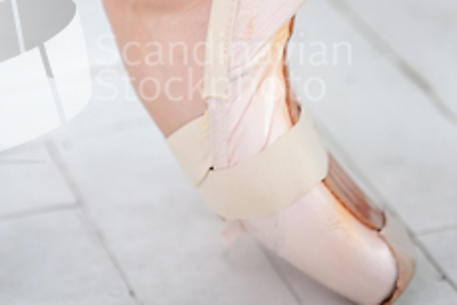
The white elastic strap at pixel column 254, row 172 is roughly 0.026 meters across.
The z-distance from the camera to the white elastic strap at pixel column 254, row 172 is 0.669 meters.
